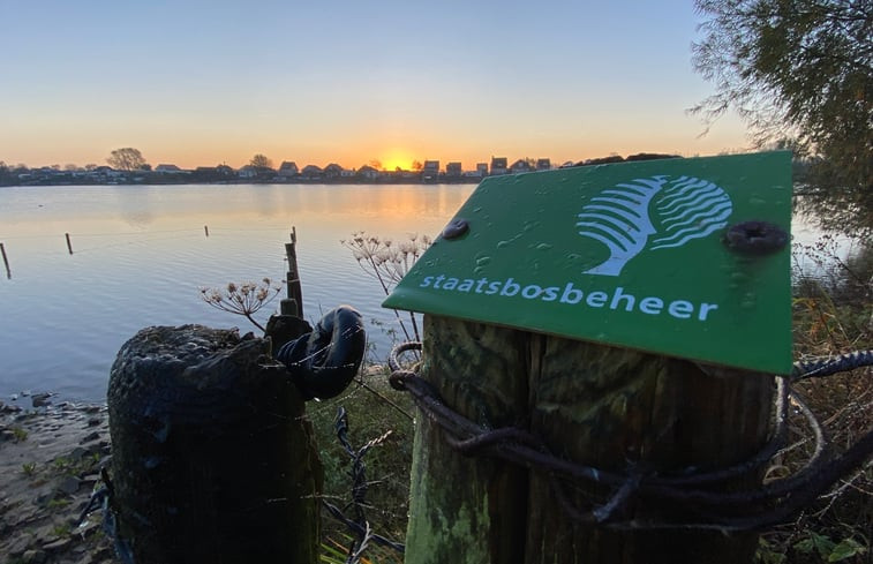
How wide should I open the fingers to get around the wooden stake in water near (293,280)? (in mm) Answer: 72 mm.
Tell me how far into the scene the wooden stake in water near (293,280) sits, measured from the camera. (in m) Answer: 3.052 m.
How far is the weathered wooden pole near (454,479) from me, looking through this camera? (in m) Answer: 0.319 m.
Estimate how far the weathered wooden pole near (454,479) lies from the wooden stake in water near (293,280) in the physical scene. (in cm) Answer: 283.8 cm.
